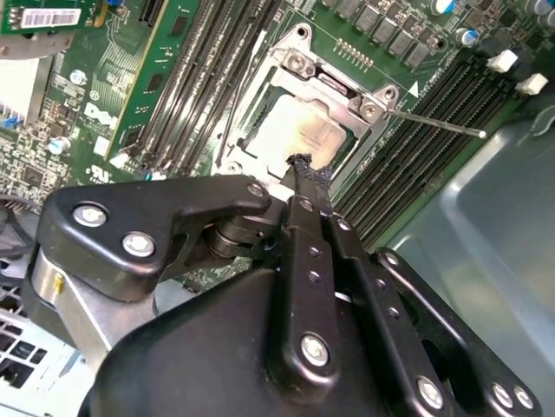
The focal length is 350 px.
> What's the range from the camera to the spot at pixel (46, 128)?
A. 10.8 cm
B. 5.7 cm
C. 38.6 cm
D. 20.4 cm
D
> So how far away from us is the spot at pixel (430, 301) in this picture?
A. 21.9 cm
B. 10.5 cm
B
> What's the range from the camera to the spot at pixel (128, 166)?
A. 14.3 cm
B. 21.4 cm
B
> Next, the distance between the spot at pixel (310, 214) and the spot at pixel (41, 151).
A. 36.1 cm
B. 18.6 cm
B
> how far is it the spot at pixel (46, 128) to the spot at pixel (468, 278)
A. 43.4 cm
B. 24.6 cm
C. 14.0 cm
B
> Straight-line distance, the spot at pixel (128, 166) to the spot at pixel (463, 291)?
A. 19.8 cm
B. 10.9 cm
A
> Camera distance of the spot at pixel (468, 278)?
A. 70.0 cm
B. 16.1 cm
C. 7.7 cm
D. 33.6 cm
B
